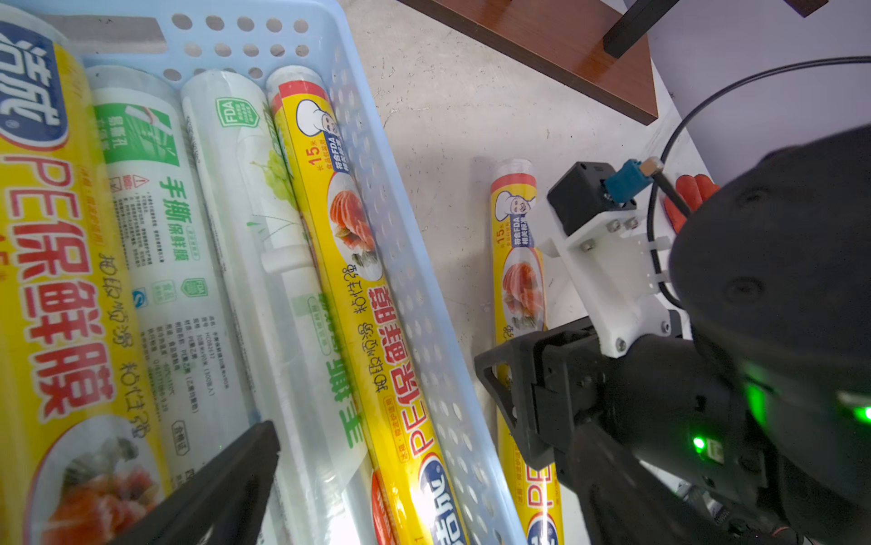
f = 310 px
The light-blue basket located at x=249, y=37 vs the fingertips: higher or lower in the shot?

higher

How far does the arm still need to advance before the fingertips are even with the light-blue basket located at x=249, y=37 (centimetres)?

15 cm

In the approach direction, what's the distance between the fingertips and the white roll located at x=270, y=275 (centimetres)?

8 cm

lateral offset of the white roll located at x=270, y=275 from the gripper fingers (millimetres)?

left 86 mm

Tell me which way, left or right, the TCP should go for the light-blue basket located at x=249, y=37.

left

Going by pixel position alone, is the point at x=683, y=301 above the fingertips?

yes

